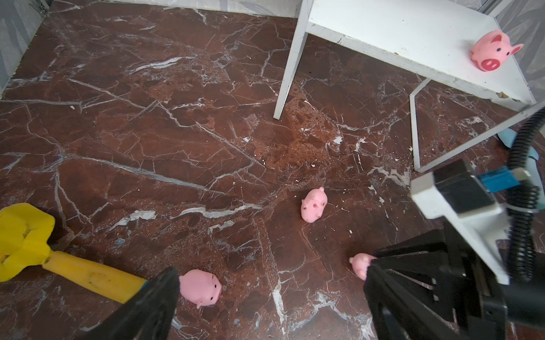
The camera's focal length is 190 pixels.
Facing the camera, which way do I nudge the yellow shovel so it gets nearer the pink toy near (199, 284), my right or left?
left

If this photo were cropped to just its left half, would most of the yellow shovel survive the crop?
yes

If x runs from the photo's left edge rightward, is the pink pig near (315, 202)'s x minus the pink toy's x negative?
no

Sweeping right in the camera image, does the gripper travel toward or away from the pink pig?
toward

